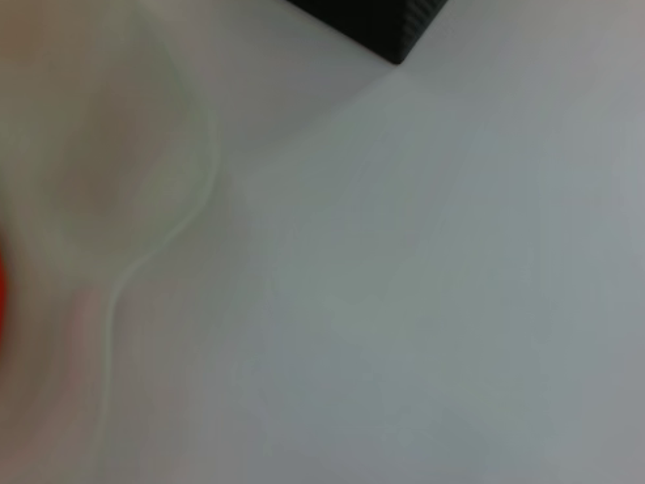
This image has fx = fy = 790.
Tell me how far into the scene the spot at pixel 523,178 sits, measured from the camera.

23 centimetres

Tell me how far into the scene the spot at pixel 186,220 sits, measured from the camera.

23 centimetres

Tell me how far into the scene the spot at pixel 452,314 sits, measured from the camera.

22 centimetres

Tell me how far into the scene the spot at pixel 66,22 sits, measured from the camera.

25 centimetres

Tell me how far into the scene the spot at pixel 132,221 sits, measured from the camera.

23 centimetres

Tell me how far into the scene the spot at pixel 407,126 sits, measured from the camera.

24 centimetres

